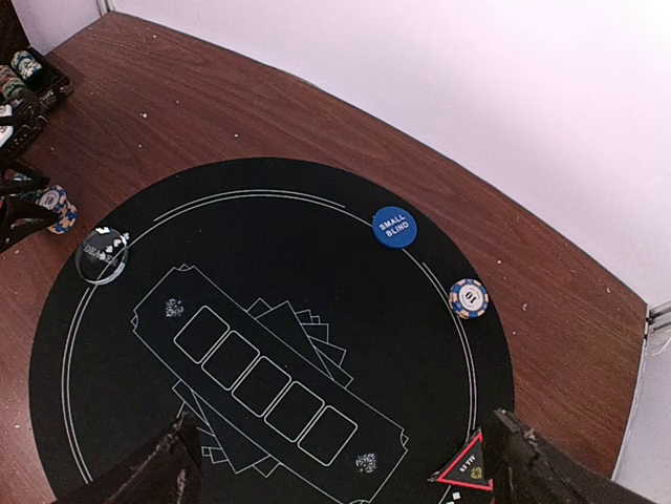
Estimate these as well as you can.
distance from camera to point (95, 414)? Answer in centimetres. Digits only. 24.5
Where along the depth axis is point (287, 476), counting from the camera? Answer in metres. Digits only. 0.255
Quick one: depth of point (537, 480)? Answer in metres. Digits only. 0.062
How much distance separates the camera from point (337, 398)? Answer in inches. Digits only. 11.4
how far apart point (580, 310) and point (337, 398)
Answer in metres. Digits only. 0.312
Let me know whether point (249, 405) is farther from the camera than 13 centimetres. yes
